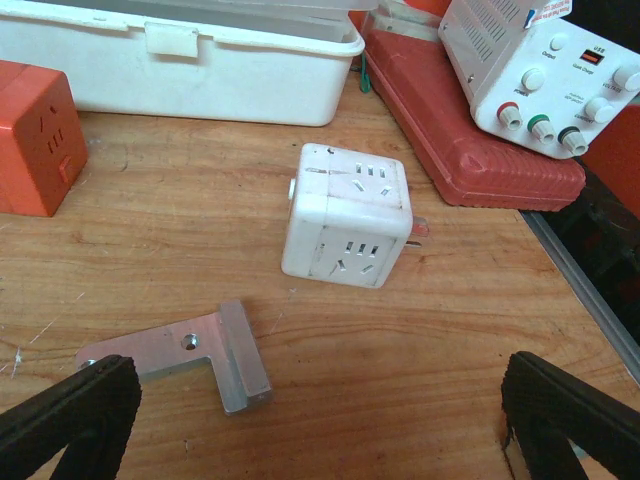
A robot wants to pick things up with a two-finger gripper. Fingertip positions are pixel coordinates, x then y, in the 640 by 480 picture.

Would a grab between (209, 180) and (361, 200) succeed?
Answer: No

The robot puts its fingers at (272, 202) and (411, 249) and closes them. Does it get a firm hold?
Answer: Yes

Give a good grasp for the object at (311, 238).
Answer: [[259, 215], [414, 231]]

